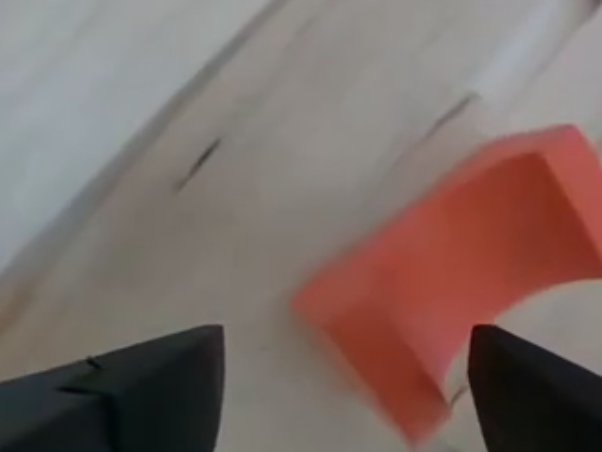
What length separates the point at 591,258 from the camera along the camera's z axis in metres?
0.116

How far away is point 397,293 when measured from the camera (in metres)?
0.121

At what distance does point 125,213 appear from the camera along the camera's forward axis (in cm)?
12.1

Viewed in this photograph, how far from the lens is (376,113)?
5.22 inches

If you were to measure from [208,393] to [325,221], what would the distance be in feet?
0.168

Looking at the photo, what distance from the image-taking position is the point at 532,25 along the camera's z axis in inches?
5.54

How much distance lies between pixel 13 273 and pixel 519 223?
0.100m

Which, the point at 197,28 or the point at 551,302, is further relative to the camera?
the point at 551,302

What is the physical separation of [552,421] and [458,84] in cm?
8.3

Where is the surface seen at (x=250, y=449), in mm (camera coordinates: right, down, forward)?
(-11, 48, 128)

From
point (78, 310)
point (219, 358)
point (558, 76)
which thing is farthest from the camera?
point (558, 76)

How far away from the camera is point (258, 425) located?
0.128 meters

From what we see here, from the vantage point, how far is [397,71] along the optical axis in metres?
0.134

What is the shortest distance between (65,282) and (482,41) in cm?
10.5

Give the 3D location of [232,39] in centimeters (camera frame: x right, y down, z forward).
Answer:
(-1.4, -3.8, 12.5)

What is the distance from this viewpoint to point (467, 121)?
0.138 m

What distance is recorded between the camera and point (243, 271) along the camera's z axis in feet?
0.415

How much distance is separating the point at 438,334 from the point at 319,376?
0.028 metres

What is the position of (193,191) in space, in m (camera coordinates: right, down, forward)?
(-0.022, -0.007, 0.124)

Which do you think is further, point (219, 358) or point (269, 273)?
point (269, 273)

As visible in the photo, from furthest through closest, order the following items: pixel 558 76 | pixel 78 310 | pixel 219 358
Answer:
pixel 558 76 > pixel 78 310 > pixel 219 358

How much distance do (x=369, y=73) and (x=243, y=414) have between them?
0.079 meters
